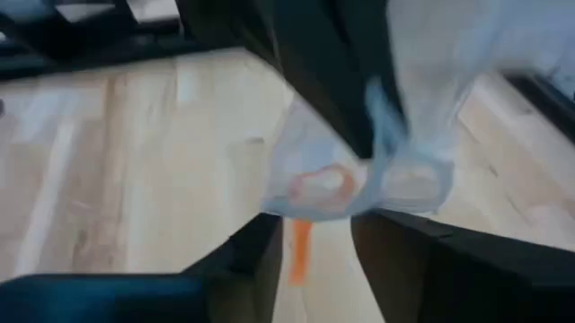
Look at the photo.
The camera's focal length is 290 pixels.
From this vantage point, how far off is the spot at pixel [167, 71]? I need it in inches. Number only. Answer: 15.0
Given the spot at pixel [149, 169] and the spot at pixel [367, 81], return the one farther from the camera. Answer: spot at pixel [149, 169]
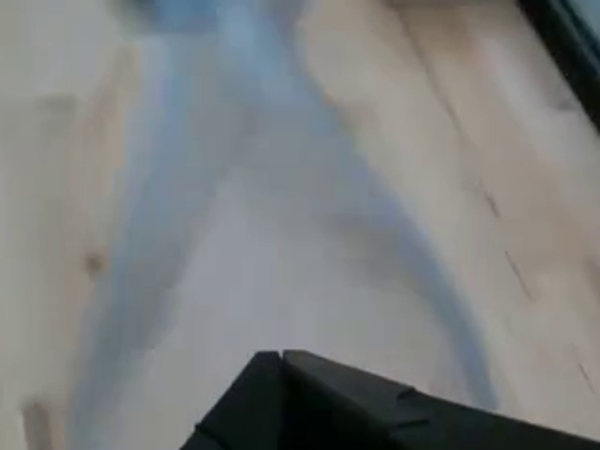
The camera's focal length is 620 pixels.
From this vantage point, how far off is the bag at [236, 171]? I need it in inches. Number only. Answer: 12.5
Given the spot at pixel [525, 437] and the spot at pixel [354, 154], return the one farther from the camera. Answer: spot at pixel [354, 154]
